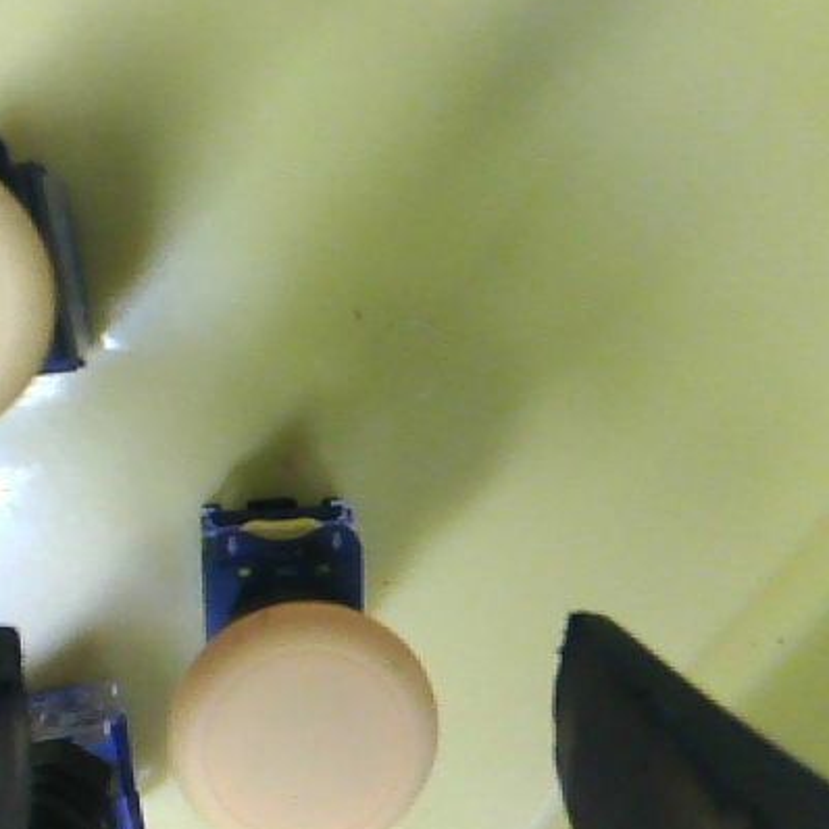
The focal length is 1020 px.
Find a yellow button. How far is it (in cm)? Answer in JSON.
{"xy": [305, 713], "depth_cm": 14.4}
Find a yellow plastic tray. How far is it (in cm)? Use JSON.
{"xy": [555, 255], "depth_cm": 20.7}
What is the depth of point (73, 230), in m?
0.20
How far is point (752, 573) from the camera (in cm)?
22.2
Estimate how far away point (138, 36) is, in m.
0.19
